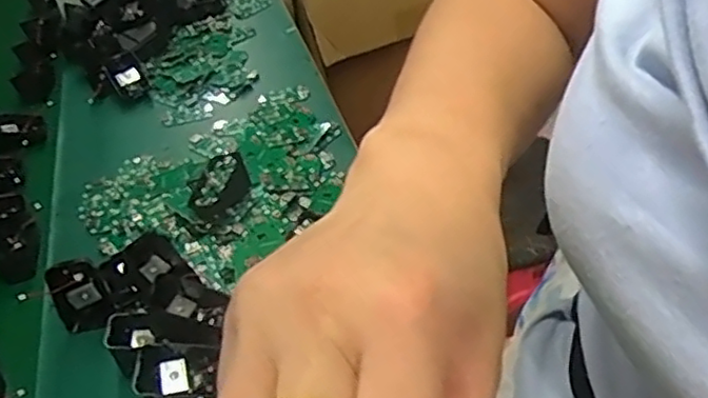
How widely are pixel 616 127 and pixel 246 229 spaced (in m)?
0.51

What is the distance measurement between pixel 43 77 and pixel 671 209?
1.02 metres

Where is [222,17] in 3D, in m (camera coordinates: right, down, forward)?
(-0.208, -0.288, 1.073)

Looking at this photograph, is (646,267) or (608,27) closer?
(646,267)

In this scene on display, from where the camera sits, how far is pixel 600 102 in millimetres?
197

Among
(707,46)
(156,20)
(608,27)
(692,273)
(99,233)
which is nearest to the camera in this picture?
(707,46)

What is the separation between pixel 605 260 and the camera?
0.618 feet

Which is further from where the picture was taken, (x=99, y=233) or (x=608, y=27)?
(x=99, y=233)

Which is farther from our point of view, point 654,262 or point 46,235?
point 46,235

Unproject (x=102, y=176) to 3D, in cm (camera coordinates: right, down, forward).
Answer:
(-29.0, -2.6, 78.3)

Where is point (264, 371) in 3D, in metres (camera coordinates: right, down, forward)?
(-0.021, 0.040, 0.157)

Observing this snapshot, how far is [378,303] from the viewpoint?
0.15m

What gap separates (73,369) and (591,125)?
53.9 centimetres

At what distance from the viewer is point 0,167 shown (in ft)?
2.67

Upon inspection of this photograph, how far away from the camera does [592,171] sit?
0.637ft

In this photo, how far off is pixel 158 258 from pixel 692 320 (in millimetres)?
525

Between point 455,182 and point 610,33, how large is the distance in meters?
0.06

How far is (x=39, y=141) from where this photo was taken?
0.85 meters

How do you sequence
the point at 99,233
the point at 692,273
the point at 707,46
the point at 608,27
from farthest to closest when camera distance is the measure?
the point at 99,233 > the point at 608,27 > the point at 692,273 > the point at 707,46

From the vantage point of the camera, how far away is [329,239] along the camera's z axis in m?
0.18

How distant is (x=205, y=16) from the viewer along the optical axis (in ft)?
3.51

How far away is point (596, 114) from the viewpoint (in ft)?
0.65

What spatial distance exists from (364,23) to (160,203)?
0.55 metres
